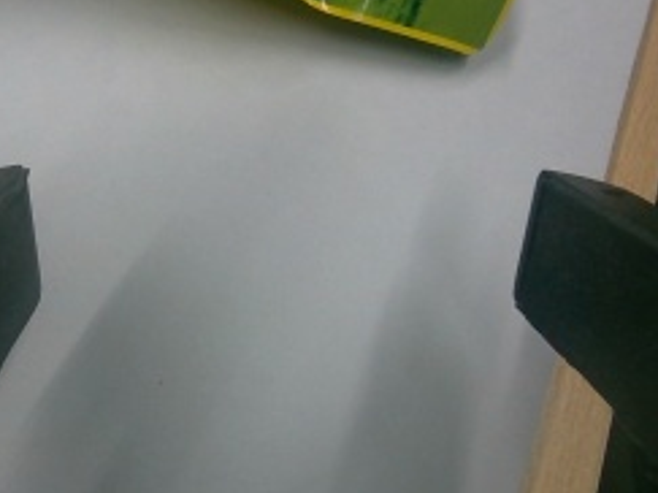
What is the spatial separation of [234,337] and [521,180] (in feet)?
0.249

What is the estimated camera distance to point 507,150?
145 mm

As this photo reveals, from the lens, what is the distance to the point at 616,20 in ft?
0.571

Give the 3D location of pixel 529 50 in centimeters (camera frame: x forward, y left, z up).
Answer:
(16.2, -5.2, 5.2)

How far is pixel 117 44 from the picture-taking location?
137 millimetres

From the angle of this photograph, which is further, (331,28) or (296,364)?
(331,28)

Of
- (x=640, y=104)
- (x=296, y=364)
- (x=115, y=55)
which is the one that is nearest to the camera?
(x=296, y=364)

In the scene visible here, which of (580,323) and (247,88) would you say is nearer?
(580,323)

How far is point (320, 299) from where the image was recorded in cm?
11.8

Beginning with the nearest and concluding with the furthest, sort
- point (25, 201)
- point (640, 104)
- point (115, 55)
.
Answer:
point (25, 201) < point (115, 55) < point (640, 104)

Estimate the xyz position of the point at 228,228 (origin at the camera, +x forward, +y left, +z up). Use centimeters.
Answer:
(12.1, 2.1, 0.4)

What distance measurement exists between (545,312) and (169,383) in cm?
6.4

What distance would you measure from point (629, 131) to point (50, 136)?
5.47 inches

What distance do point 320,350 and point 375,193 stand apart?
3.8 centimetres

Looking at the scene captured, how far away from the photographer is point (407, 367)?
0.380 ft

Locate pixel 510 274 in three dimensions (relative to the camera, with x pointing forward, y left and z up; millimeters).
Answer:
(130, -37, -6)

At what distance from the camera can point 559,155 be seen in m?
0.147

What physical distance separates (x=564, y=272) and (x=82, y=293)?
0.083 metres

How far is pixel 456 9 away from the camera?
147 millimetres

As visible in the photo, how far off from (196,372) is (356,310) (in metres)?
0.033

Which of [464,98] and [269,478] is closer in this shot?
[269,478]

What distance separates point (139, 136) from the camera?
12.7 cm

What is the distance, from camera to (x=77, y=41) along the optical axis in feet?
0.444
